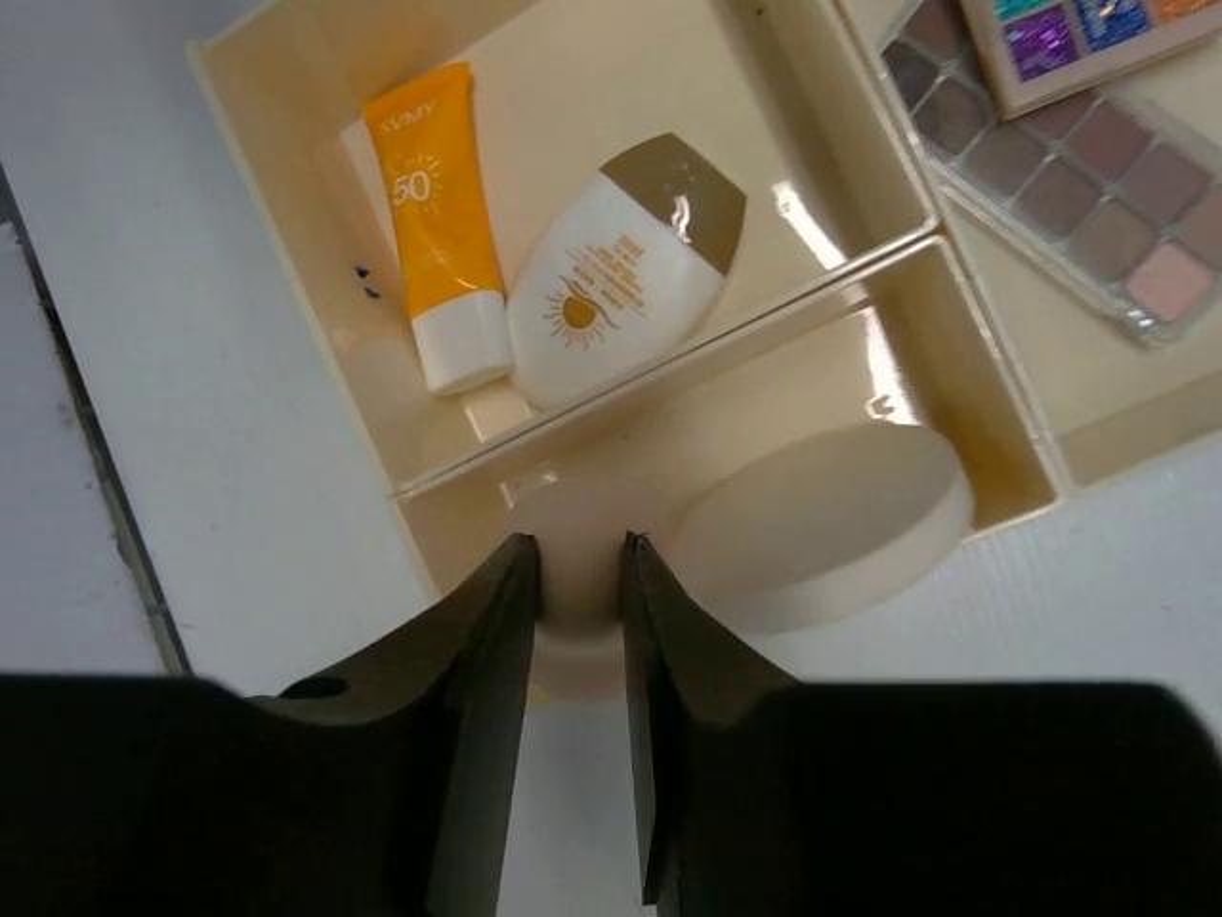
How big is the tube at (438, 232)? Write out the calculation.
Actual size ~ 11.2 cm
Endpoints: (415, 81), (463, 391)
Size in the image = sqrt((463 - 415)**2 + (391 - 81)**2) = 314 px
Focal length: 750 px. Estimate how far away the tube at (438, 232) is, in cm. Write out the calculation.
Depth = focal length * actual size / size in the image = 750 * 11.2 / 314 = 26.8 cm
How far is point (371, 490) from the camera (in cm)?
30.0
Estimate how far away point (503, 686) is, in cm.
11.1
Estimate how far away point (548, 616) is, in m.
0.153
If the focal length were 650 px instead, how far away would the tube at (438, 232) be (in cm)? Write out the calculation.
Depth = focal length * actual size / size in the image = 650 * 11.2 / 314 = 23.2 cm
